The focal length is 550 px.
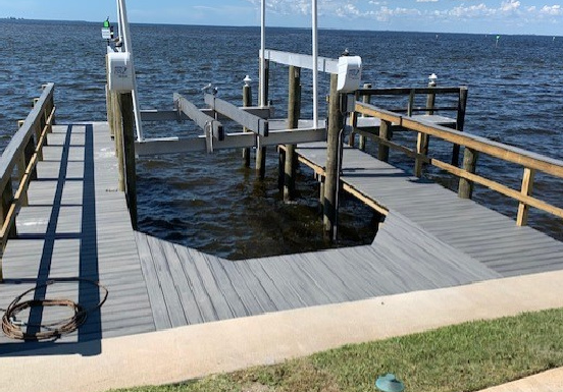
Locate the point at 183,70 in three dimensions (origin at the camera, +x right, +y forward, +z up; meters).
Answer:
(-7.74, 43.38, 9.86)

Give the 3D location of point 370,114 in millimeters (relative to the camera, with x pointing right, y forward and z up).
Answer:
(1810, 11218, 1656)

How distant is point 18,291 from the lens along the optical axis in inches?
221

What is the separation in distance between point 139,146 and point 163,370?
5.43m

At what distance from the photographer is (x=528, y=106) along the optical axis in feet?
92.5

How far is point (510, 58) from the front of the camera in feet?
252

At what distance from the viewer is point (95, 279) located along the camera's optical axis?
5916 mm

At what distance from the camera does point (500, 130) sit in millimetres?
21716

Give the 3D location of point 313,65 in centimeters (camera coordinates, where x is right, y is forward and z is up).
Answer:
(61, 1056, 250)

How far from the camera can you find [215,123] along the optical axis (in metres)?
9.14

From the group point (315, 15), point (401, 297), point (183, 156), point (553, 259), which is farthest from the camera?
point (183, 156)

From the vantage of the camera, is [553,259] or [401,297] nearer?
[401,297]

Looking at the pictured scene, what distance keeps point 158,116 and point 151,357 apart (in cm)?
908

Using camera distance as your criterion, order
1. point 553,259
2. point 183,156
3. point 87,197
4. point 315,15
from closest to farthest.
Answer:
point 553,259 → point 87,197 → point 315,15 → point 183,156

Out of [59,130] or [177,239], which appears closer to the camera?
[177,239]

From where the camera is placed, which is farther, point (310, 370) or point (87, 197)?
point (87, 197)

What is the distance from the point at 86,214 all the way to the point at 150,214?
163 inches

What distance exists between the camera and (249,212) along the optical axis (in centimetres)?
1238

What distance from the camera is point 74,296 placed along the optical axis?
553cm

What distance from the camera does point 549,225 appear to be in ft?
39.6

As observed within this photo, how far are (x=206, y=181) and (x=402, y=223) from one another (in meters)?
7.60

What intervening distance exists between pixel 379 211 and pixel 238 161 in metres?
8.13

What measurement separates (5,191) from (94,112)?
1777 cm
